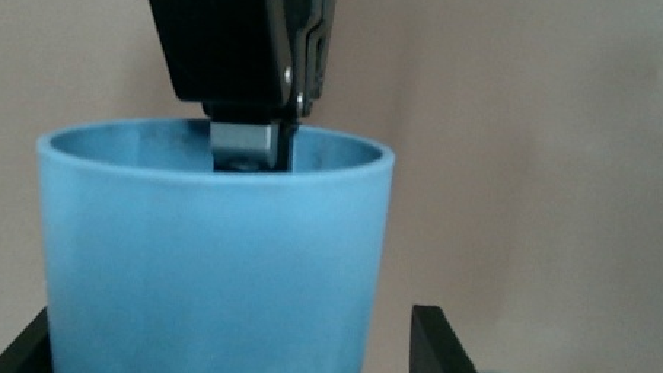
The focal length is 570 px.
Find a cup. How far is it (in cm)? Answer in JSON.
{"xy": [212, 293], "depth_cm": 10.8}
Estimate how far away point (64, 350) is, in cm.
12.0
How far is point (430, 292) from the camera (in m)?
0.492
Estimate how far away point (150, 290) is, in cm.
10.8
